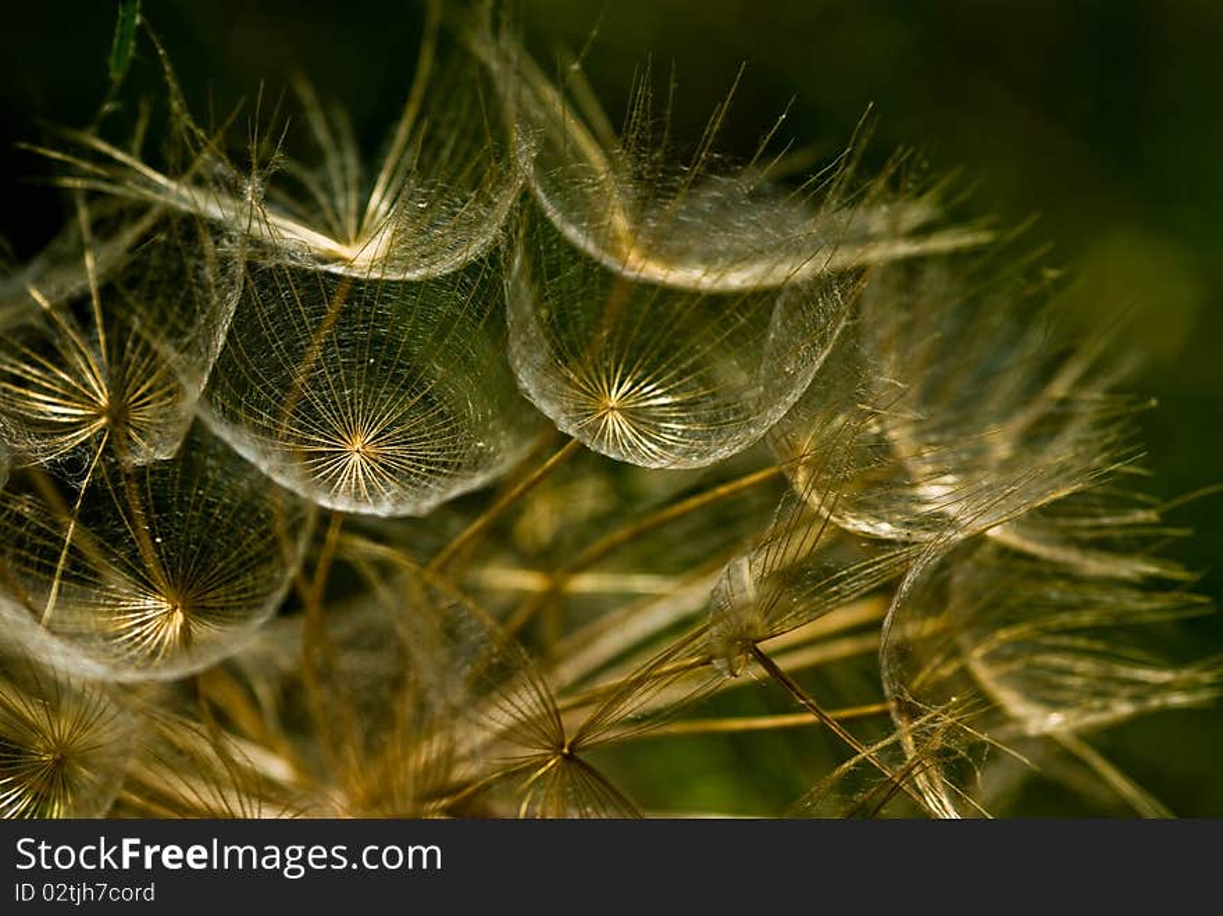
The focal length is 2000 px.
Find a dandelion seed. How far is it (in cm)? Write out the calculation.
Position in the image: (370, 388)
Edges: (217, 366), (528, 410)
Span in pixels = √((528 − 217)² + (410 − 366)²) = 314 px
Physical span ≈ 2.1 cm
Distance from the camera = focal length × physical span / span in pixels = 2000 × 2.1 / 314 = 13.4 cm
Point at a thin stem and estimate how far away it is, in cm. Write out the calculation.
Position in the image: (630, 538)
Edges: (505, 624), (777, 466)
Span in pixels = √((777 − 505)² + (624 − 466)²) = 315 px
Physical span ≈ 2.4 cm
Distance from the camera = focal length × physical span / span in pixels = 2000 × 2.4 / 315 = 15.2 cm
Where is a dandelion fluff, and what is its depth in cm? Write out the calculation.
Position in the image: (659, 355)
Edges: (512, 332), (812, 374)
Span in pixels = √((812 − 512)² + (374 − 332)²) = 303 px
Physical span ≈ 2.1 cm
Distance from the camera = focal length × physical span / span in pixels = 2000 × 2.1 / 303 = 13.9 cm
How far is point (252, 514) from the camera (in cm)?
13.6
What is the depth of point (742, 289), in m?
0.14
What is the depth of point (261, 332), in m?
0.13
